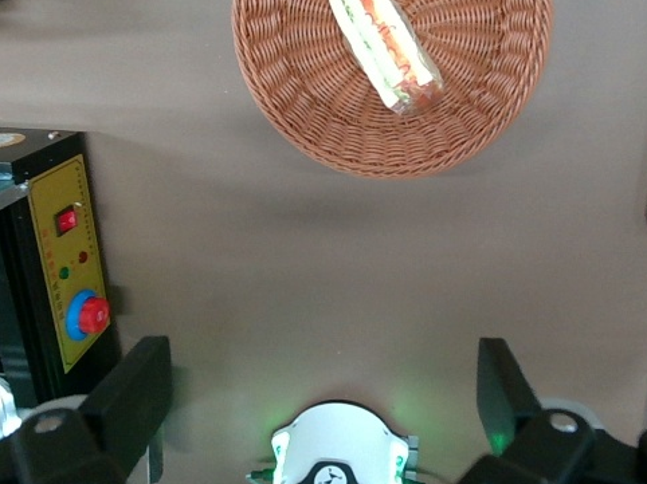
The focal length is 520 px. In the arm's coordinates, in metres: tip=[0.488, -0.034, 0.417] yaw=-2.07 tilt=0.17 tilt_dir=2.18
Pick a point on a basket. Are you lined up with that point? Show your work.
Basket: pixel (283, 78)
Where the gripper would land: (383, 105)
Error right in the image ≈ -0.102 m
Error up in the image ≈ 0.031 m
Image right, in the arm's axes = (cos(yaw), sin(yaw)) = (cos(-2.07), sin(-2.07)) = (-0.479, -0.878)
Image up, in the arm's axes = (-sin(yaw), cos(yaw)) = (0.878, -0.479)
Move = error right × image right + error up × image up = -0.102 × (-0.479, -0.878) + 0.031 × (0.878, -0.479) = (0.076, 0.075) m
Target = tip + move = (0.488, -0.034) + (0.076, 0.075) = (0.564, 0.041) m
Distance to move = √(0.076² + 0.075²) = 0.107 m
Lined up (within 0.02 m)? 0.107 ≥ 0.02, so no
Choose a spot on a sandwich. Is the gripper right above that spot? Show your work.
Sandwich: pixel (383, 51)
Where the gripper would land: (383, 105)
Error right in the image ≈ 0.004 m
Error up in the image ≈ 0.064 m
Image right, in the arm's axes = (cos(yaw), sin(yaw)) = (cos(-2.07), sin(-2.07)) = (-0.479, -0.878)
Image up, in the arm's axes = (-sin(yaw), cos(yaw)) = (0.878, -0.479)
Move = error right × image right + error up × image up = 0.004 × (-0.479, -0.878) + 0.064 × (0.878, -0.479) = (0.054, -0.034) m
Target = tip + move = (0.488, -0.034) + (0.054, -0.034) = (0.542, -0.068) m
Distance to move = √(0.054² + (-0.034)²) = 0.064 m
Lined up (within 0.02 m)? 0.064 ≥ 0.02, so no
